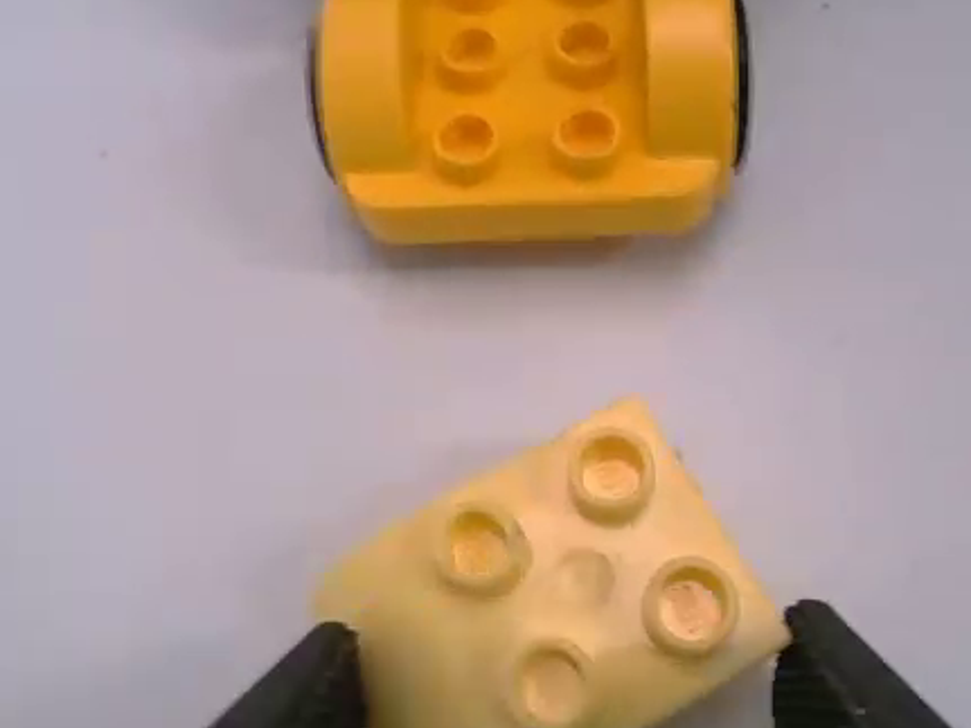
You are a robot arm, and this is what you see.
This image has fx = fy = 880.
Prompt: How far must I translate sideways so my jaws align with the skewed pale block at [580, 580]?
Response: 0.4 centimetres right

